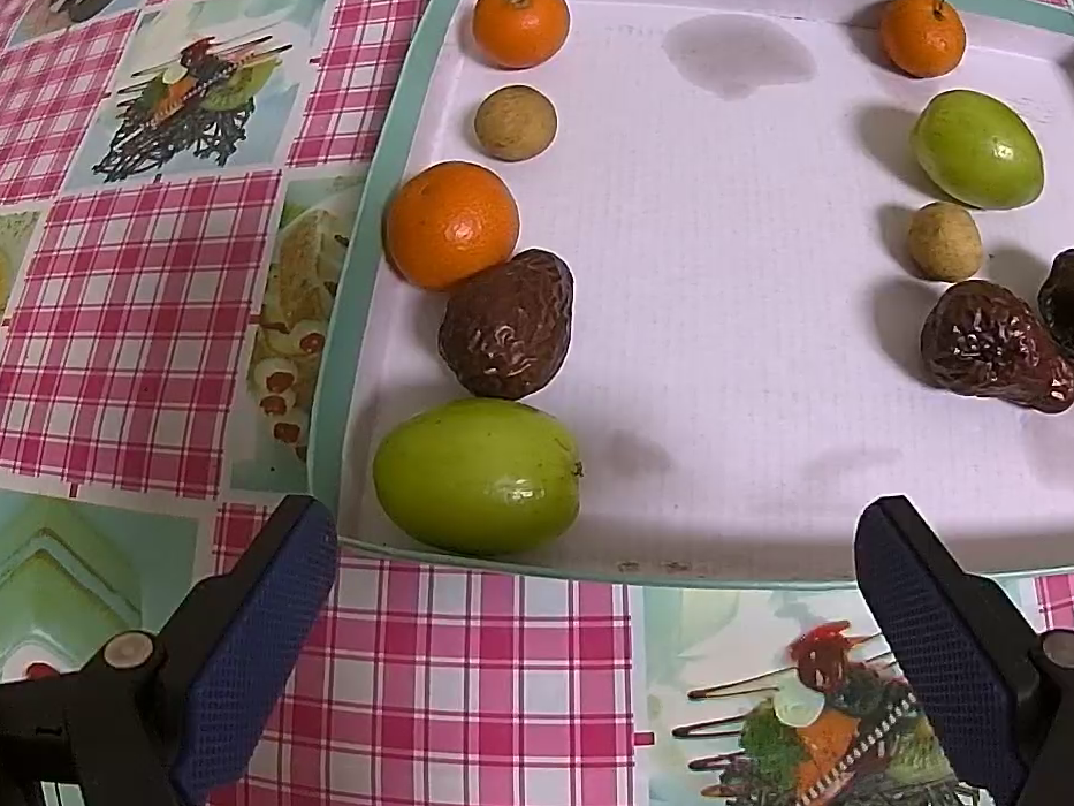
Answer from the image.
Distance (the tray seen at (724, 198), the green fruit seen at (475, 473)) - 5 inches
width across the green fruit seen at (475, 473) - 2 inches
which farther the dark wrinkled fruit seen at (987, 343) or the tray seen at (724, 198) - the tray
